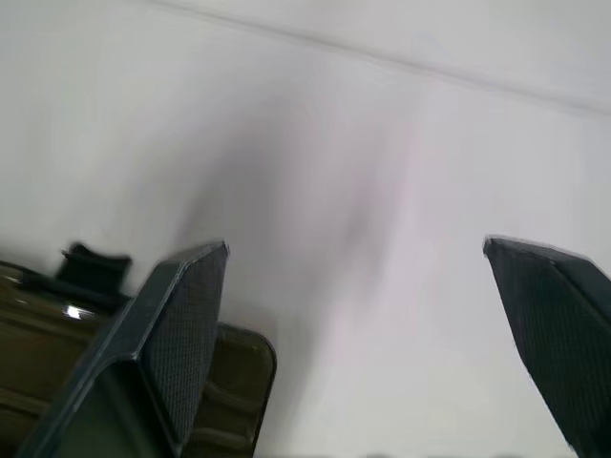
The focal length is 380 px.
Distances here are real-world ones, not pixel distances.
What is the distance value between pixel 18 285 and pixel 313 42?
22.7 cm

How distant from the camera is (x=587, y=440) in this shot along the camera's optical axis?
65mm

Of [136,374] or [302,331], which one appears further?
[302,331]

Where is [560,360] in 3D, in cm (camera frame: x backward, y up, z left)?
(-7.2, -2.5, -4.9)

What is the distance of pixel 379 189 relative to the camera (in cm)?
21.5

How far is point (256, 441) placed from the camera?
166 mm

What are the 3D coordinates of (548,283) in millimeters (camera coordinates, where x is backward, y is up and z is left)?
(-75, -11, -49)

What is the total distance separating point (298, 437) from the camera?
0.17m

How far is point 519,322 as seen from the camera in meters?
0.09

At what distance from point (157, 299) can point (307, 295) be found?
128 mm

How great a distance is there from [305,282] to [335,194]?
54mm

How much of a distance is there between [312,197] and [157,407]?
16.0cm

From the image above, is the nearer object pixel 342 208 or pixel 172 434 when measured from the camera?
pixel 172 434

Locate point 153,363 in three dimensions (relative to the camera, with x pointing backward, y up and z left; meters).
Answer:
(-0.061, -0.022, 0.024)

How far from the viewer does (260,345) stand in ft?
0.58

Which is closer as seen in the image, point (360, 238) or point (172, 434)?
point (172, 434)

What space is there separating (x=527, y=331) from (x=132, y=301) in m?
0.08

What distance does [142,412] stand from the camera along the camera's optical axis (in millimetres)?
61

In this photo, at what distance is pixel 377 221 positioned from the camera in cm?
20.7

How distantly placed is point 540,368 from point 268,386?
12.3 cm

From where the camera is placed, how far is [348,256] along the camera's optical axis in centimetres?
19.8
